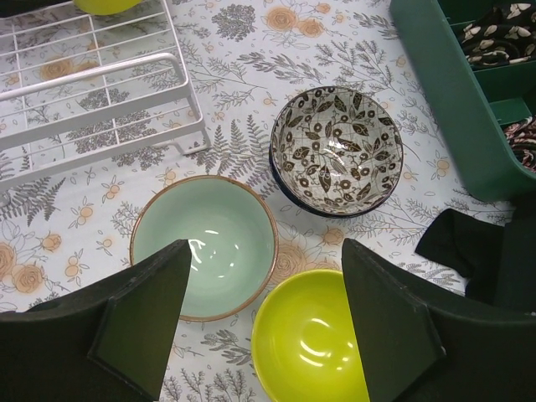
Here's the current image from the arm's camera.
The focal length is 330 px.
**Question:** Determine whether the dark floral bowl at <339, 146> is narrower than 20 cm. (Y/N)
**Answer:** Y.

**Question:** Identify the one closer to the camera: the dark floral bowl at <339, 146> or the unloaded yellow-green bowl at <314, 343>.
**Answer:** unloaded yellow-green bowl

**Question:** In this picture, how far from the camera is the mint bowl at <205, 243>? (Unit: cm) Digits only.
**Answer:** 30.1

